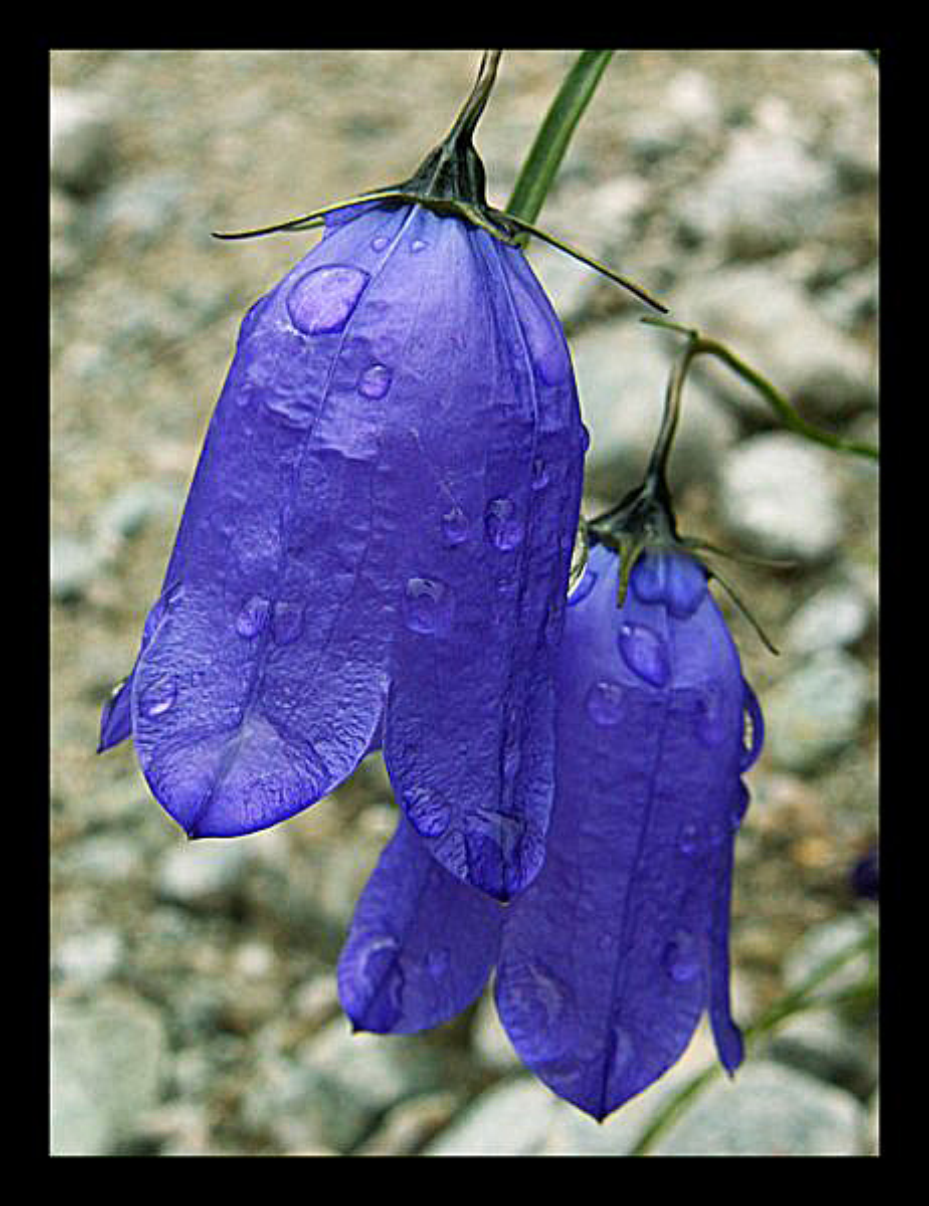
In reality, the purple flower petal at pixel (x=481, y=555) is 0.5 cm wide.
Judging from the image, the purple flower petal at pixel (x=481, y=555) is about 2.0 cm long.
The estimated depth of the bell-shaped flower at pixel (x=379, y=543) from the camera is 7.0 cm.
